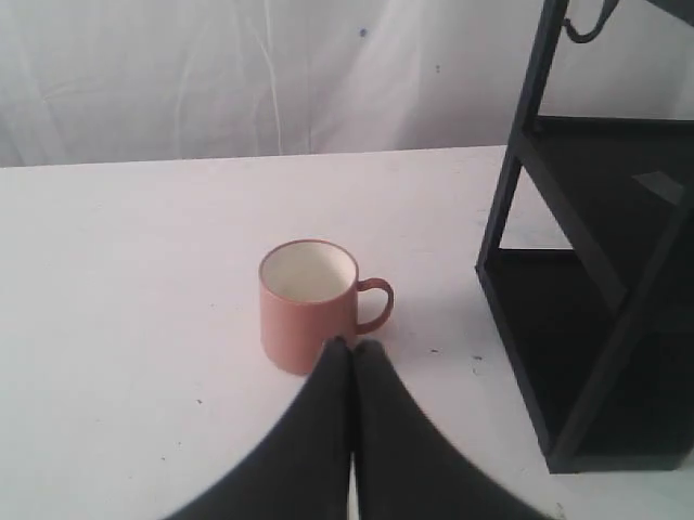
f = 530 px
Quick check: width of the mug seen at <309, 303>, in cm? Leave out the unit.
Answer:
10
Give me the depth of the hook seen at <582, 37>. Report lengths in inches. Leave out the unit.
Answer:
14
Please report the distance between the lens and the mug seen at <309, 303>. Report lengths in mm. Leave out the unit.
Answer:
401
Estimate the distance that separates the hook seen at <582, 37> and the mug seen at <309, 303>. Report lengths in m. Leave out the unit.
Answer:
0.26
